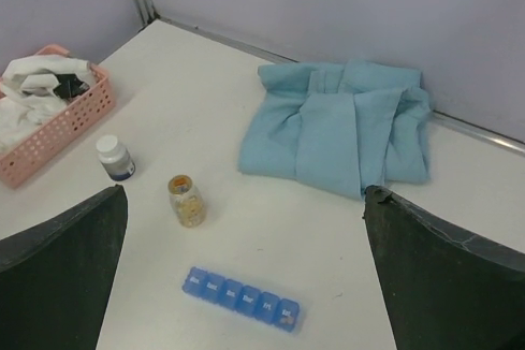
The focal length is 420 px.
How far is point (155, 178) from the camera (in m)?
0.771
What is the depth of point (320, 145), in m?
0.712
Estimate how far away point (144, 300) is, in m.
0.631
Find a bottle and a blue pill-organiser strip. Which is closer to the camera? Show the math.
Bottle: pixel (113, 152), depth ≈ 72.0 cm
Blue pill-organiser strip: pixel (242, 297), depth ≈ 59.7 cm
Depths: 59.7 < 72.0
Answer: blue pill-organiser strip
